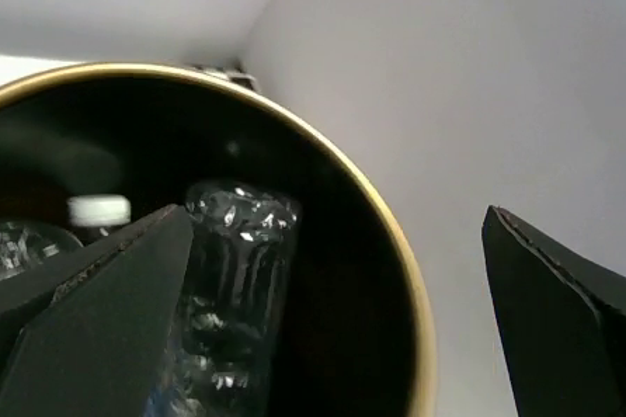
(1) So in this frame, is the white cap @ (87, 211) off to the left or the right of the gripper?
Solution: left
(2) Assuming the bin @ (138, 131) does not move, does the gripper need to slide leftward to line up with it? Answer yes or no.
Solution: Yes.
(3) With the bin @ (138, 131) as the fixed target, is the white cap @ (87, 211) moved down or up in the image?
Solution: up
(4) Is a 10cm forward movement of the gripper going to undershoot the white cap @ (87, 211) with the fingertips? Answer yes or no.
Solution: No.
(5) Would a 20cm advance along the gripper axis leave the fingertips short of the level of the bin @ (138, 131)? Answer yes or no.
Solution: No.
